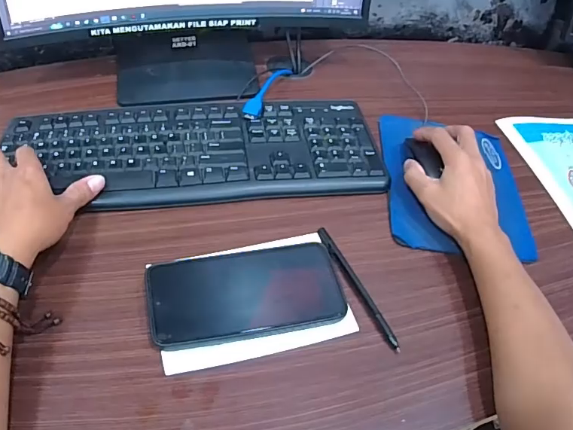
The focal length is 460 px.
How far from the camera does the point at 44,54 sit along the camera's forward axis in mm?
631

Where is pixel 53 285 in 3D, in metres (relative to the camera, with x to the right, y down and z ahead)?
(-0.207, 0.065, 0.375)

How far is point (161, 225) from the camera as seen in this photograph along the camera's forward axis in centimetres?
43.1

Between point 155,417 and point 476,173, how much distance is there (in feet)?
1.208

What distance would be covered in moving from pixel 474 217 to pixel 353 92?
0.267 metres

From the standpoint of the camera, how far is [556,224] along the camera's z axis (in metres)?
0.494

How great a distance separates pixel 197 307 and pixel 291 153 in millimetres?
206

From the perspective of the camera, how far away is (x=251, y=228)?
17.21 inches

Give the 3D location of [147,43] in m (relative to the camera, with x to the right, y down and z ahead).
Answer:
(-0.208, -0.267, 0.660)

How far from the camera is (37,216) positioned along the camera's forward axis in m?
0.338

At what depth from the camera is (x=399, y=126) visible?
0.569 meters

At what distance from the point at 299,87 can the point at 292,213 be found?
0.228 meters

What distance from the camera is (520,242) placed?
18.22 inches

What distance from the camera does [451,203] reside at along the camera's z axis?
0.428 meters

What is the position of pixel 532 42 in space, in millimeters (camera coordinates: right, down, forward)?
(563, -372, 877)

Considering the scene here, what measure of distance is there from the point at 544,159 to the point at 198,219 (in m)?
0.473

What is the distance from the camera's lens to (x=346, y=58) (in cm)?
66.5
